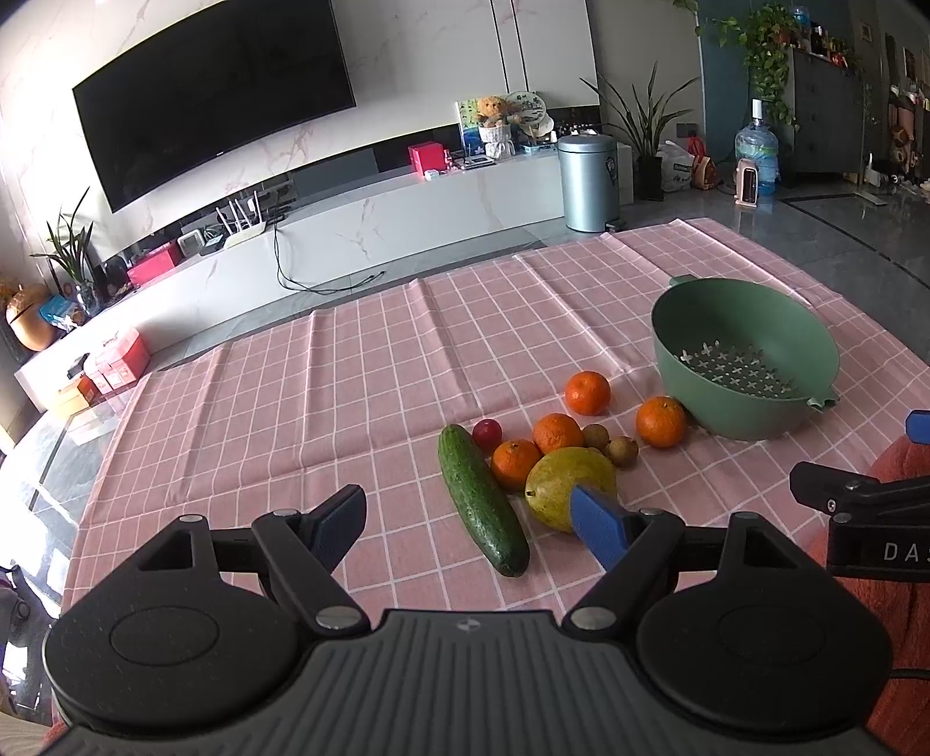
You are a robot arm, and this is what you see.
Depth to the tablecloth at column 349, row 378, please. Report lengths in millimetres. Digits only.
517

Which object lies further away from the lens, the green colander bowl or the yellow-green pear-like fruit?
green colander bowl

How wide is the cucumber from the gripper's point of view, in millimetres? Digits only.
37

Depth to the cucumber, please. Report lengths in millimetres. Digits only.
315

